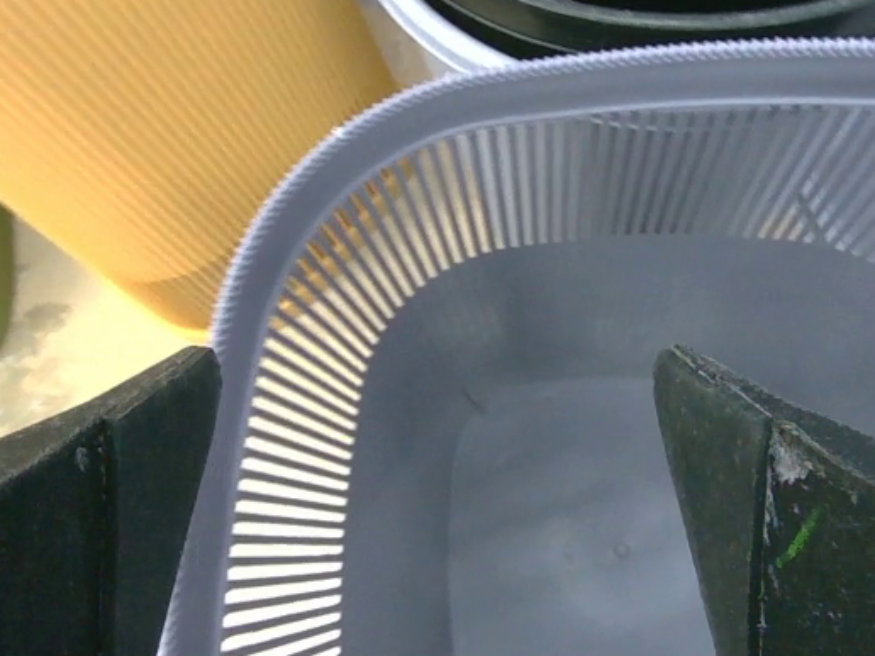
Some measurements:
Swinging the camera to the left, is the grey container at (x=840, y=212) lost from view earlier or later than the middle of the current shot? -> earlier
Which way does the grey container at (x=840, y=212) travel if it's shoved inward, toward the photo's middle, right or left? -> left
